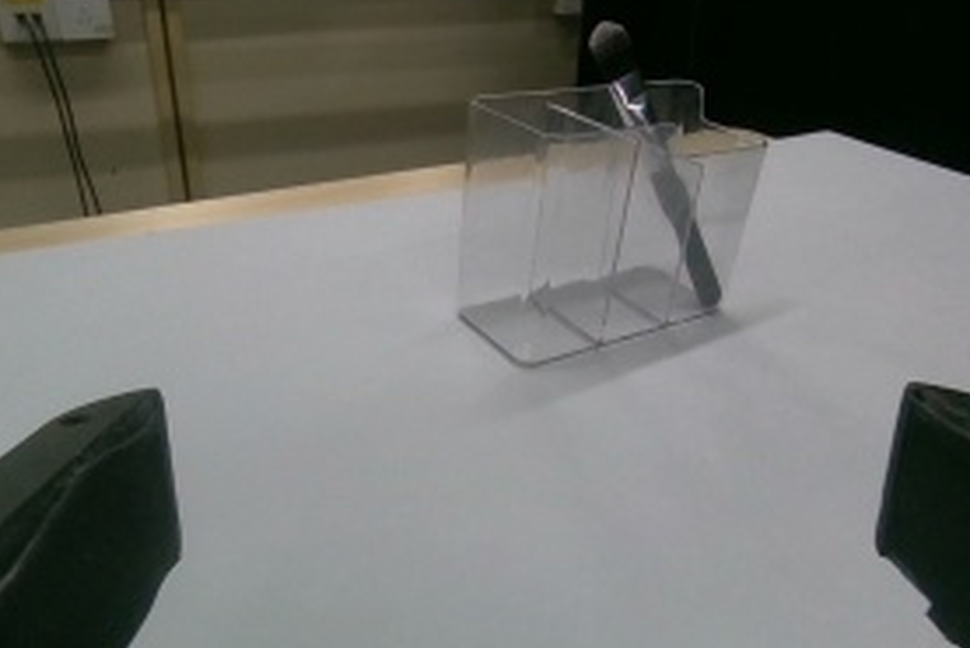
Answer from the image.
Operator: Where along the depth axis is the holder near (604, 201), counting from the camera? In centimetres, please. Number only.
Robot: 29.9
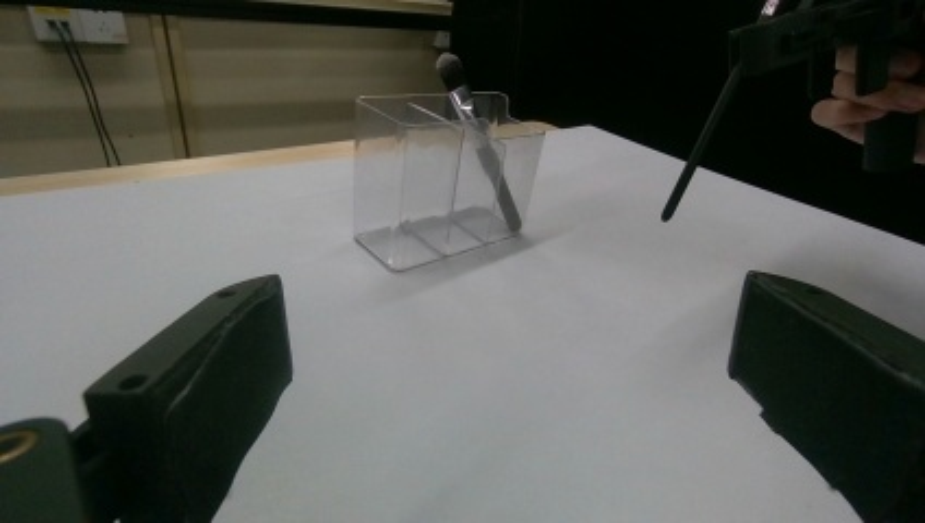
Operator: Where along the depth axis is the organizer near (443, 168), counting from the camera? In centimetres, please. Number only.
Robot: 29.3
